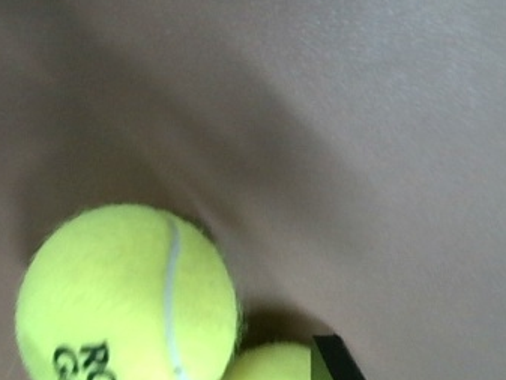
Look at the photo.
[request] I need to line up with the tennis ball. How far sideways (centimeters)?
[reply] 0.2 to the left
[request] How far vertically does the tennis ball sit from the gripper's forward line, in the gripper's own frame (centimeters)?
[reply] 1.8 up
[request] Report the depth value at the tennis ball. Give it in centimeters. Digits only.
[reply] 14.6
